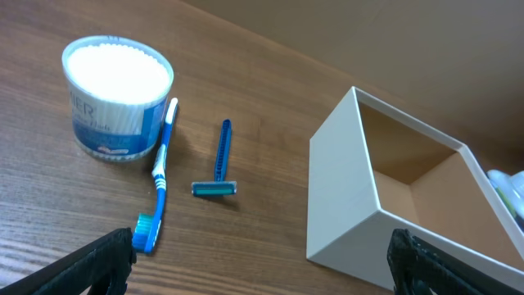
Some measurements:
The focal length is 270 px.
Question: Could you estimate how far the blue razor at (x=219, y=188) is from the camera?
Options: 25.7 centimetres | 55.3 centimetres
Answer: 25.7 centimetres

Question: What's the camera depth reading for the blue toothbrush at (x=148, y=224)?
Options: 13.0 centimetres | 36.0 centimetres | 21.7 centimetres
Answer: 21.7 centimetres

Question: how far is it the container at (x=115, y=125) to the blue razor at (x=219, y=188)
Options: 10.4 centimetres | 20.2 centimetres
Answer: 10.4 centimetres

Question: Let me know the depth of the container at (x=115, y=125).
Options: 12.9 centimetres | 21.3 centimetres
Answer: 21.3 centimetres

